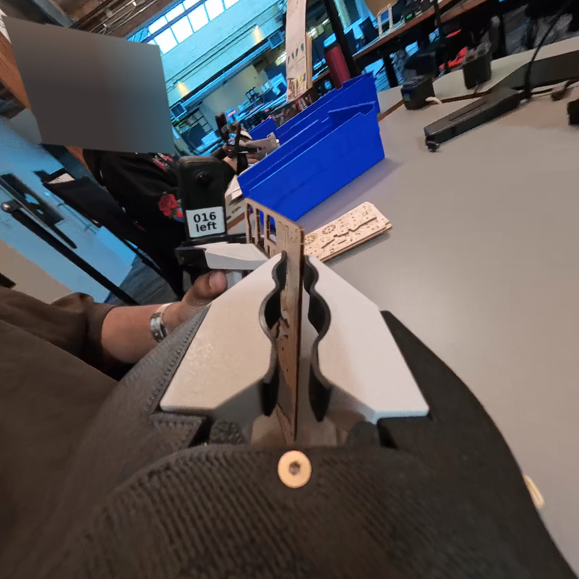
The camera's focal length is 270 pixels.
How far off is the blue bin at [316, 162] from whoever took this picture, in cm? 49.6
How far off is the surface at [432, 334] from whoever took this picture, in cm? 22.7
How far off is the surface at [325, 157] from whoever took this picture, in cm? 49.6
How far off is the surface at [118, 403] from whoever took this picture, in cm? 6.7
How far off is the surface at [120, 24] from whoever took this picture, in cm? 439.2
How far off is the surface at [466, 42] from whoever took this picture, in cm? 176.8
